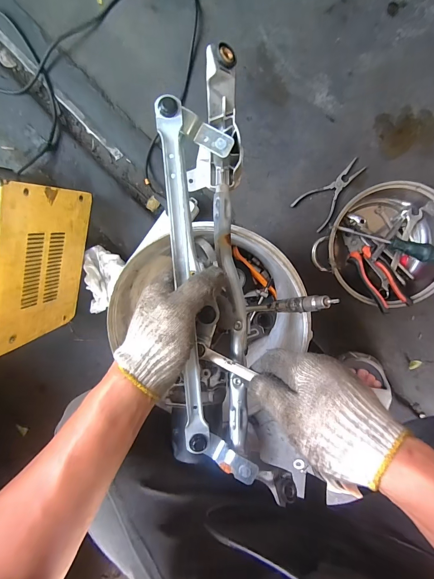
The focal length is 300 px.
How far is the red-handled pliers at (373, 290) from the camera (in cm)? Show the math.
Edge pixels: (351, 229), (384, 311)
Physical span across the view ~ 16.2 cm
Span in pixels = sqrt((384 - 351)**2 + (311 - 229)**2) = 88 px
Depth = focal length * physical span / span in pixels = 300 * 16.2 / 88 = 55.2 cm
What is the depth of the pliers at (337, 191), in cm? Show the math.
Edge pixels: (290, 207), (366, 168)
Physical span across the view ~ 16.7 cm
Span in pixels = sqrt((366 - 290)**2 + (207 - 168)**2) = 85 px
Depth = focal length * physical span / span in pixels = 300 * 16.7 / 85 = 58.9 cm
